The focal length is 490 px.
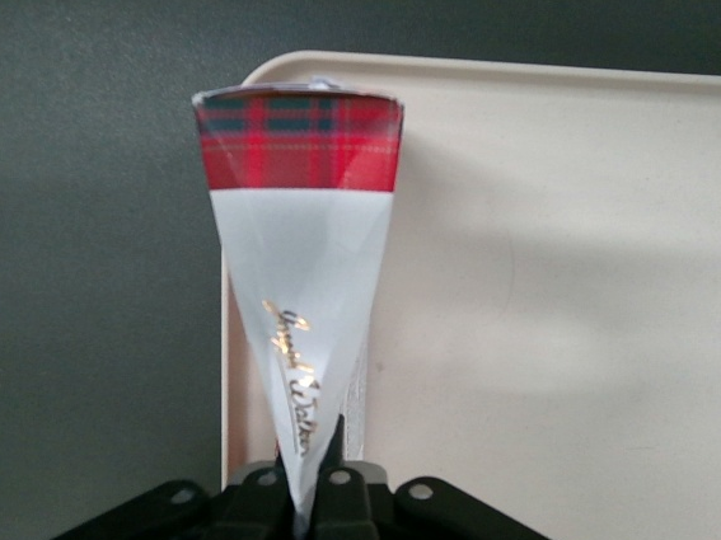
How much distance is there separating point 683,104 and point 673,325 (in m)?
0.09

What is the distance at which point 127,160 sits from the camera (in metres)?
0.20

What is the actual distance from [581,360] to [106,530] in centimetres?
19.5

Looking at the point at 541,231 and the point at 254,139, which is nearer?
the point at 254,139

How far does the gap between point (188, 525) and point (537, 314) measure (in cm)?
16.5

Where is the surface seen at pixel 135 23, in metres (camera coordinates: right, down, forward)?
(-0.089, -0.098, 0.193)

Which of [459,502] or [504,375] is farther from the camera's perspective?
[504,375]

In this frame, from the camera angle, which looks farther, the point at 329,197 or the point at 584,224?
the point at 584,224

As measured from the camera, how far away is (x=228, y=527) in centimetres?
9.1

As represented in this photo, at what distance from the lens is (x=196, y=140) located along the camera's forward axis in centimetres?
20.3

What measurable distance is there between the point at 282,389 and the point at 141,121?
0.14m

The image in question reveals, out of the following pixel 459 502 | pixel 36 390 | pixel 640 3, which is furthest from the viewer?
pixel 36 390

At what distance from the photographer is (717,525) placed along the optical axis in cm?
23.7

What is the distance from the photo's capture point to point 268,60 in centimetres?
19.7

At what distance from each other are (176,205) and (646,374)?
220mm

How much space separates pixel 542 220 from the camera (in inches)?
8.22

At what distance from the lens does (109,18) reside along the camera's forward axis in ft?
0.63

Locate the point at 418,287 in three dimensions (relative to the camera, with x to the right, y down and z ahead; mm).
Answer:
(25, 8, 213)

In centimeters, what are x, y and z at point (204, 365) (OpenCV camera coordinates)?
(-7.0, 4.3, 21.9)

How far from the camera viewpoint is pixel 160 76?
19.7cm

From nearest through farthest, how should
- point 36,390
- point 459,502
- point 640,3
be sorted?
1. point 459,502
2. point 640,3
3. point 36,390

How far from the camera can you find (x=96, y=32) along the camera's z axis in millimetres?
194

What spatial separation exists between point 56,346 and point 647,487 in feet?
0.92
